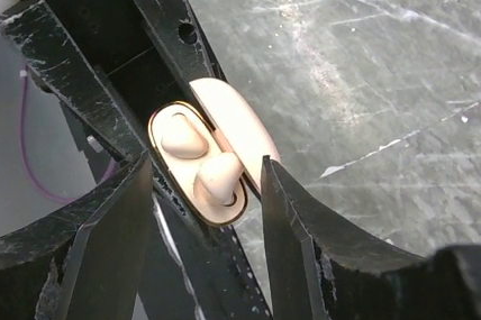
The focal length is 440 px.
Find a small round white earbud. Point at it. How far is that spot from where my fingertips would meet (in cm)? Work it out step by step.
Where the fingertips would meet: at (203, 169), depth ≈ 14.9 cm
Small round white earbud: at (182, 142), depth ≈ 16.9 cm
Ahead = object depth − fingertip depth = 16.9 − 14.9 = 2.0 cm
Right of the fingertips ≈ -0.9 cm
Down from the fingertips ≈ -0.8 cm
Straight-line distance = √(ahead² + right² + down²) = √(2.0² + (-0.9)² + (-0.8)²) = 2.3 cm
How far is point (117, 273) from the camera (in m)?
0.104
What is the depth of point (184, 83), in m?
0.183
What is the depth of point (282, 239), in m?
0.096
